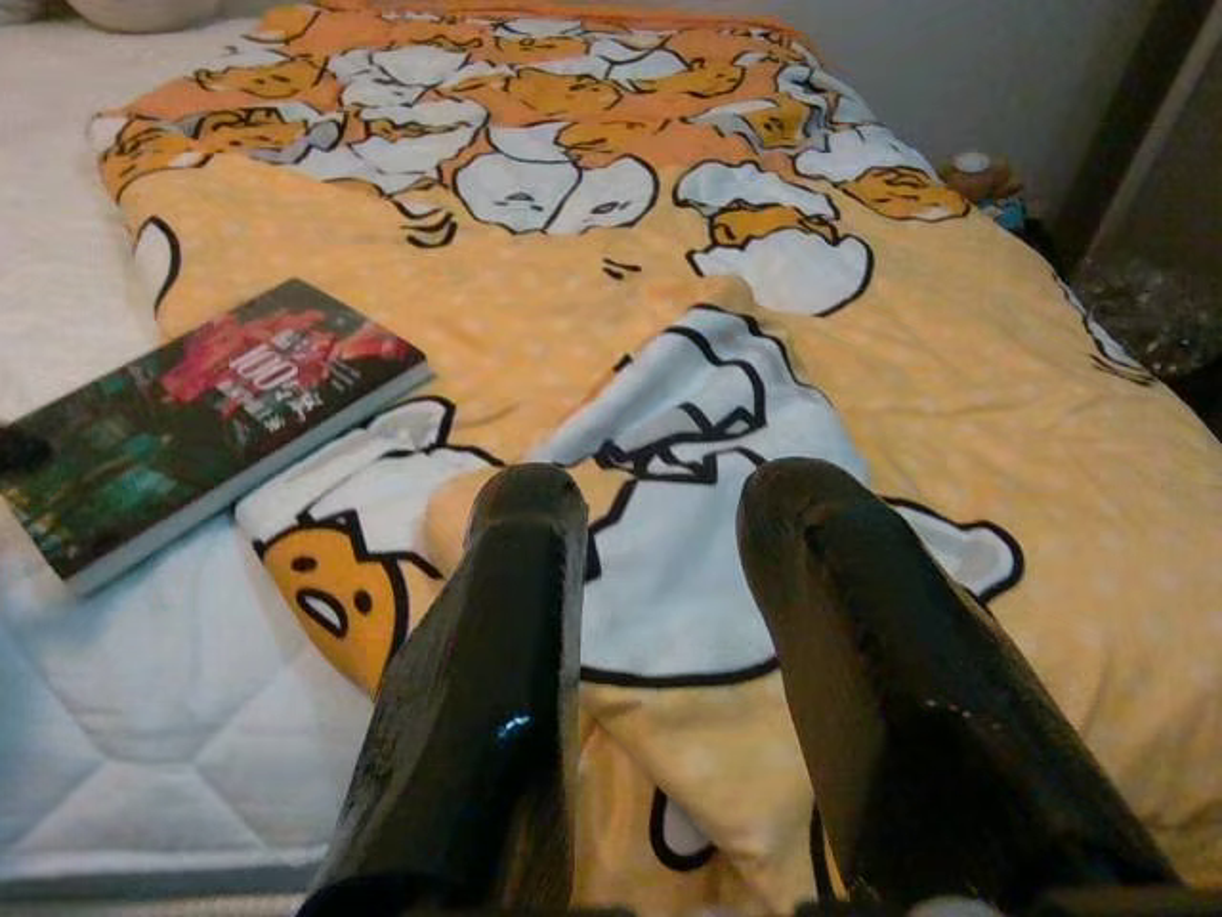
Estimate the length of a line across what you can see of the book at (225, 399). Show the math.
True span ≈ 19.5 cm
Edge pixels: (24, 524), (362, 315)
Apparent span = √((362 - 24)² + (524 - 315)²) = 397 px
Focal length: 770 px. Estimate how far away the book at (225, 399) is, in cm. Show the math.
Depth = focal length · true span / apparent span = 770 · 19.5 / 397 = 37.8 cm
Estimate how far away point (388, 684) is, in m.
0.070
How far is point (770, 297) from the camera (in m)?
0.530
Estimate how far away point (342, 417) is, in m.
0.399
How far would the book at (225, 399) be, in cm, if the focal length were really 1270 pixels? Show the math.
Depth = focal length · true span / apparent span = 1270 · 19.5 / 397 = 62.4 cm
